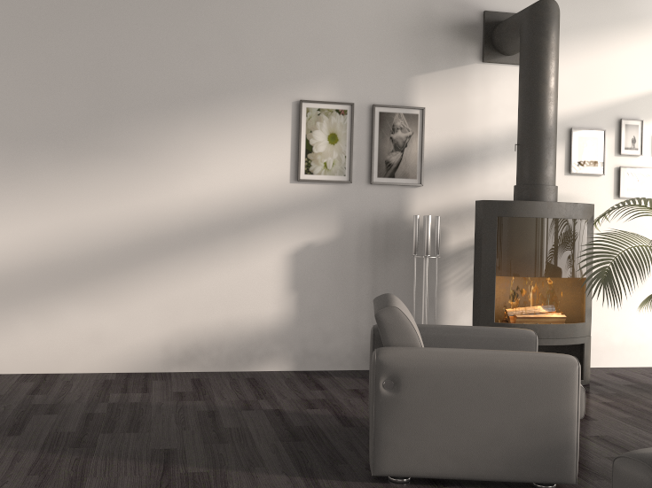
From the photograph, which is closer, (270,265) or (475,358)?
(475,358)

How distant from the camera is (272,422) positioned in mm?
4137

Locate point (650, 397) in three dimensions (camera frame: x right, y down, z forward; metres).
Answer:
(2.07, 0.98, 5.06)

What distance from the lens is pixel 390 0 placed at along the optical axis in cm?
567

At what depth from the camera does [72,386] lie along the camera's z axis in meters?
4.87

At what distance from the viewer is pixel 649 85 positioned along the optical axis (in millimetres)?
6130

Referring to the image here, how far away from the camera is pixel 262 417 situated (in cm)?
424

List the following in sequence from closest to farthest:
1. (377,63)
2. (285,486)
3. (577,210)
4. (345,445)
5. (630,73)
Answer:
(285,486)
(345,445)
(577,210)
(377,63)
(630,73)

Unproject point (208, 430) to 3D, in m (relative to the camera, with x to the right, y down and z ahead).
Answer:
(-0.59, 0.93, 3.94)

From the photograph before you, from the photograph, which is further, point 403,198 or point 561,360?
point 403,198

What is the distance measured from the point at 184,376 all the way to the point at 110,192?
1.34m

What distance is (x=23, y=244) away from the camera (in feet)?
17.1

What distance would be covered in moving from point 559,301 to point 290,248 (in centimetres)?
194

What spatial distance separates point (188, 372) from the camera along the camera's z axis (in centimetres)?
543

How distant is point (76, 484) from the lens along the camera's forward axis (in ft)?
10.2

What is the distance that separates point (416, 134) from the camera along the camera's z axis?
18.8ft

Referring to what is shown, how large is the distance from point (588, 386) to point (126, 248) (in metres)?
3.26

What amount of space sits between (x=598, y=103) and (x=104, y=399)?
419cm

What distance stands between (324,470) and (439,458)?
51 centimetres

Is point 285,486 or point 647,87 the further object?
point 647,87

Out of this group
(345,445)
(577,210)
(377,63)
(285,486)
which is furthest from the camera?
(377,63)

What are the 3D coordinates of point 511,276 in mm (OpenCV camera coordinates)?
(1312, 231, 5581)

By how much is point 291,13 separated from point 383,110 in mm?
951
